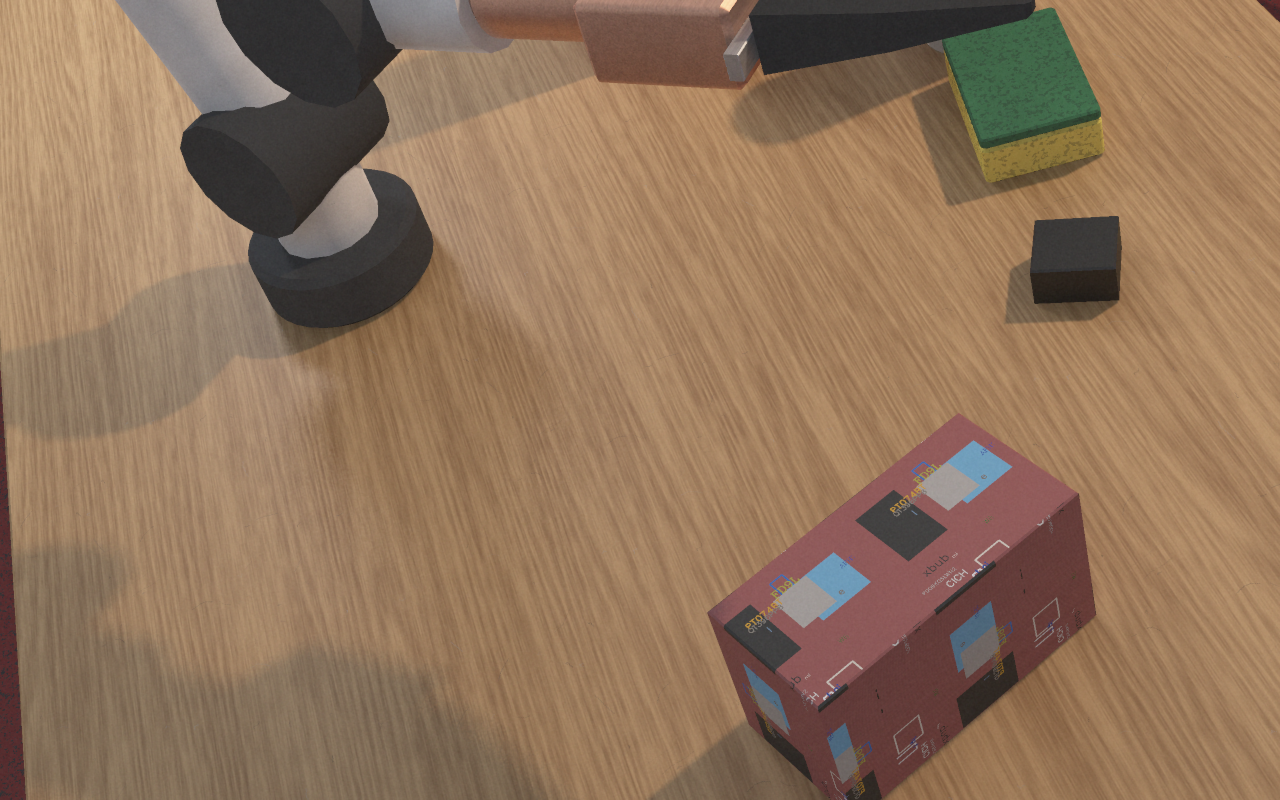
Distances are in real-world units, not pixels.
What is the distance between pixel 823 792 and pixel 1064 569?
0.12 meters

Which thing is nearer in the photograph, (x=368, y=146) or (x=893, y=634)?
(x=893, y=634)

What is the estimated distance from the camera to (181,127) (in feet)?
3.84

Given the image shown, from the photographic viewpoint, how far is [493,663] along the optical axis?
82.3cm

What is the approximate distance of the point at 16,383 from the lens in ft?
3.41

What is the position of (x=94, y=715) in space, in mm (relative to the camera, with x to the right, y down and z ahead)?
(-243, 140, 860)

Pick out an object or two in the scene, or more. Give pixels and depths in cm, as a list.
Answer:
- sponge (1023,96): 94.6 cm
- box (907,611): 69.2 cm

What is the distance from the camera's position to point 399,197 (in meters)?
1.01

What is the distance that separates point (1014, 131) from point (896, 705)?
0.34 meters

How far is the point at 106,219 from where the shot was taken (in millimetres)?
1124

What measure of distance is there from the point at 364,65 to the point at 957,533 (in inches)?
11.27

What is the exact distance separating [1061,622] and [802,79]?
40.4cm

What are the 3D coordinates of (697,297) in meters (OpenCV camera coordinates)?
(0.028, -0.050, 0.949)

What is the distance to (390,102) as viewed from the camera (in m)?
1.13

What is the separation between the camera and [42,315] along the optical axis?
1075 millimetres

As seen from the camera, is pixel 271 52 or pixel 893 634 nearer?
pixel 893 634

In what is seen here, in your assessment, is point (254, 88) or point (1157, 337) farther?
point (254, 88)

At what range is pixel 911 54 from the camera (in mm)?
1038
